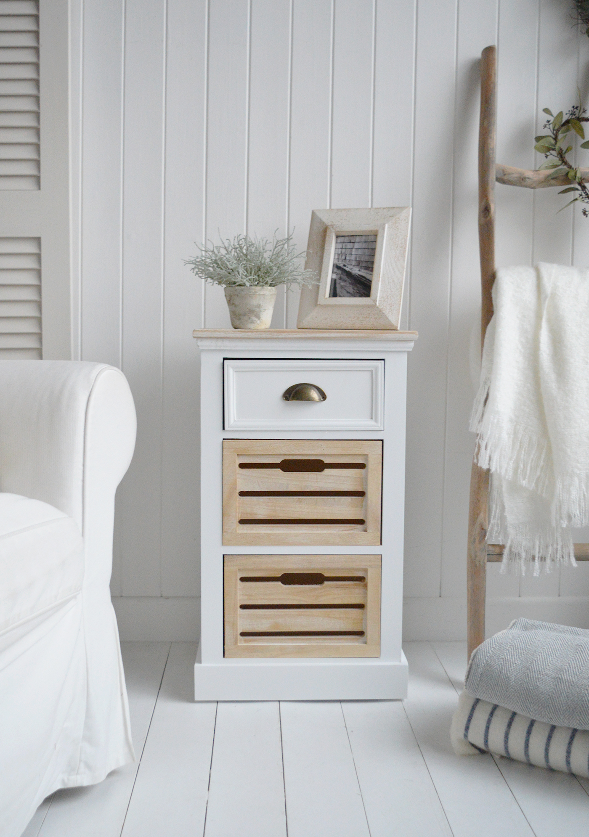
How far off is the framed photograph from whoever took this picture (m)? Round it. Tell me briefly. 1.7 meters from the camera.
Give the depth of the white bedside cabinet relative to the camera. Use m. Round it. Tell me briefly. 1.7 meters from the camera.
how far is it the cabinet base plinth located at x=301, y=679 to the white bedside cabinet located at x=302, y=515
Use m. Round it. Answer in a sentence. I get 0.3 meters.
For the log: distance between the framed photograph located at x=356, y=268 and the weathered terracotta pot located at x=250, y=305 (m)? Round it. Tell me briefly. roughly 0.2 meters
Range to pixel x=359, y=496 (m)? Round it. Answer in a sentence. I'd say 1.7 meters.
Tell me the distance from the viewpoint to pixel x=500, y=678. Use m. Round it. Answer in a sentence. Pixel x=500, y=678 sits about 1.5 meters away.
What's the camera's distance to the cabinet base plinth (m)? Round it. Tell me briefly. 1.7 meters.
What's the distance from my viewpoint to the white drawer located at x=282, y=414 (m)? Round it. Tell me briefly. 1.6 meters or so.
